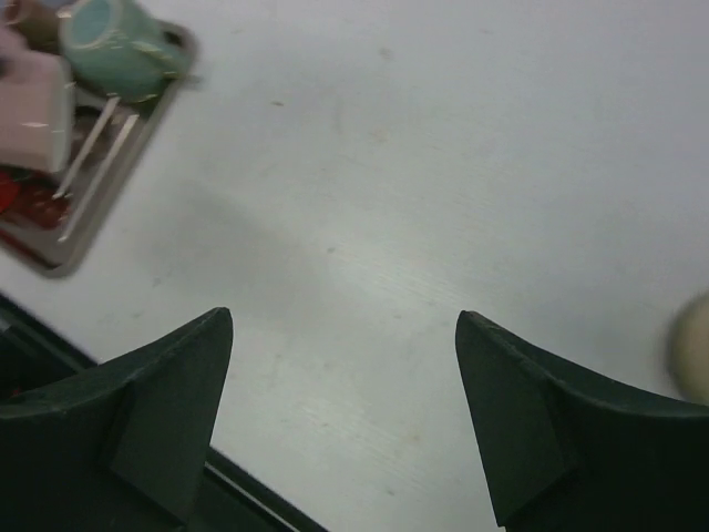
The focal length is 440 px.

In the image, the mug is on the left.
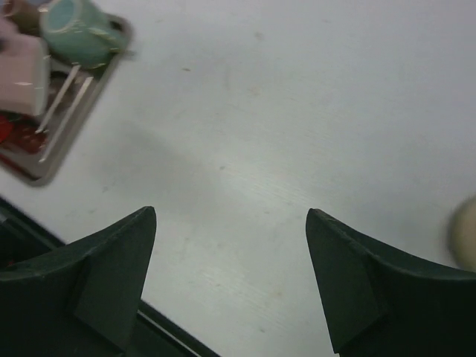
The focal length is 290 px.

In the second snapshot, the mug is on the left.
